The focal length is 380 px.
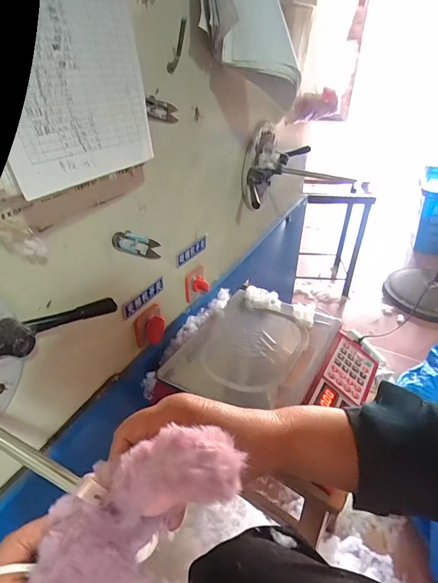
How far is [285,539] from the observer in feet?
1.434

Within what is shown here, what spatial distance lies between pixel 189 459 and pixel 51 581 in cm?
9.7

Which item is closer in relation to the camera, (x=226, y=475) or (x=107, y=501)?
(x=226, y=475)

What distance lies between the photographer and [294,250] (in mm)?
1602

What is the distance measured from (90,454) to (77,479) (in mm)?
316

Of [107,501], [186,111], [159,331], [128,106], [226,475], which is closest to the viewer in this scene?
[226,475]

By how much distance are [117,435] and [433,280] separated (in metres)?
1.800

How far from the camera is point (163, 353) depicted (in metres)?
0.678

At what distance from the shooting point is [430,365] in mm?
1161

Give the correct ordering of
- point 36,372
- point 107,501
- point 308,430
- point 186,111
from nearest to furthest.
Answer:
point 107,501 < point 308,430 < point 36,372 < point 186,111

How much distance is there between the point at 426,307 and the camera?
5.327 feet

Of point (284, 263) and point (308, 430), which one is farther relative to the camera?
point (284, 263)

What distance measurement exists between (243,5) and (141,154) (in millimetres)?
316

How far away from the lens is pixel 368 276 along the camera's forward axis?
2139 millimetres

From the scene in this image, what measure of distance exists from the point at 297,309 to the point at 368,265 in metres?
1.533

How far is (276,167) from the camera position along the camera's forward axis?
844 mm

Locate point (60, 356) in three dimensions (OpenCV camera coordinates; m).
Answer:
(-0.204, 0.084, 0.492)

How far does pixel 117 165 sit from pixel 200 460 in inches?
12.40

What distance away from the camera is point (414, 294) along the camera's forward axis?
5.576 ft

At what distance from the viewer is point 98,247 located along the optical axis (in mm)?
500

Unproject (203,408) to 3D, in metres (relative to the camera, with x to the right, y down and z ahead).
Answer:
(-0.011, 0.084, 0.274)

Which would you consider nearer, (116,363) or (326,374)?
(116,363)

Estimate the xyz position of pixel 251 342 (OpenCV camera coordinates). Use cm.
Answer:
(5.7, 9.0, 68.1)
